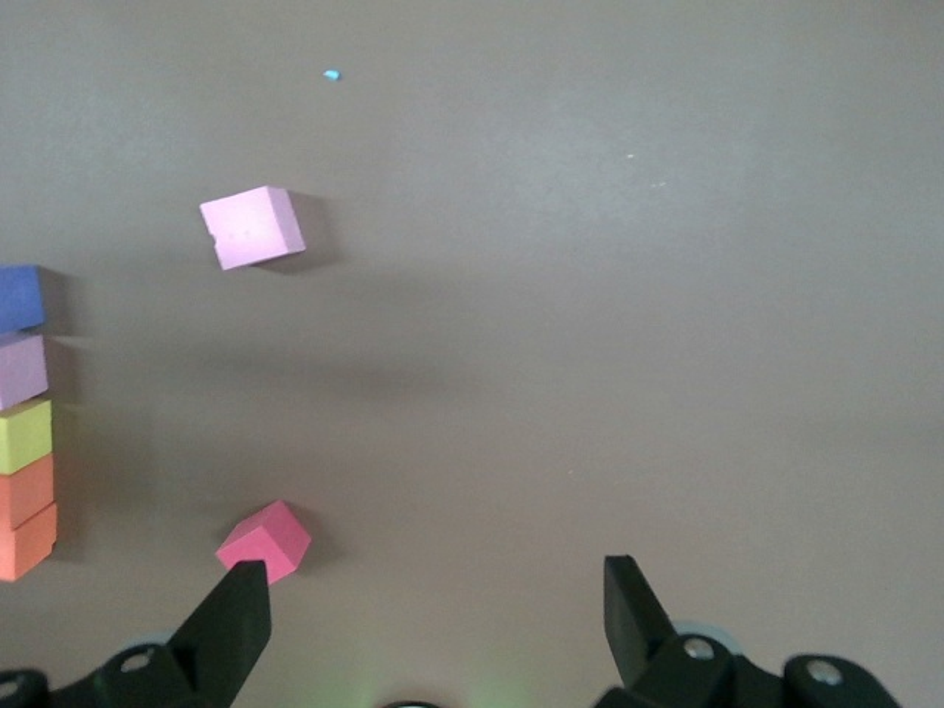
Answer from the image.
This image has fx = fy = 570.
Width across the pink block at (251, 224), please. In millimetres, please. Roughly 73 millimetres.
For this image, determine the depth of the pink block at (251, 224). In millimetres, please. Roughly 499 millimetres.
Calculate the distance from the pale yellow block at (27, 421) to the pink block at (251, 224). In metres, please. Roughly 0.322 metres.
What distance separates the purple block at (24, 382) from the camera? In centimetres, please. Roughly 56.2 centimetres.
